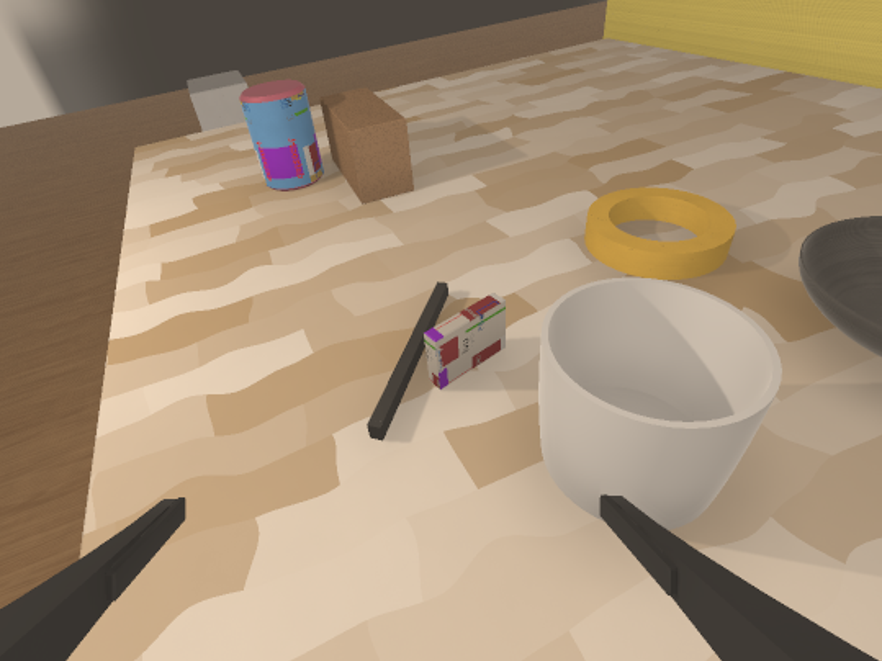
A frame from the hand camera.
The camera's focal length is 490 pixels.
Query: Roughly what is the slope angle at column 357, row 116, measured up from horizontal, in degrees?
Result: Approx. 0 deg.
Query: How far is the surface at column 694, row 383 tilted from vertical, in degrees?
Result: Approx. 4 deg.
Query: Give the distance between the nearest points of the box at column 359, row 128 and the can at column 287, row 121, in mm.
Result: Approx. 19 mm.
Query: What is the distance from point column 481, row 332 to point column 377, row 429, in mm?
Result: Approx. 89 mm.
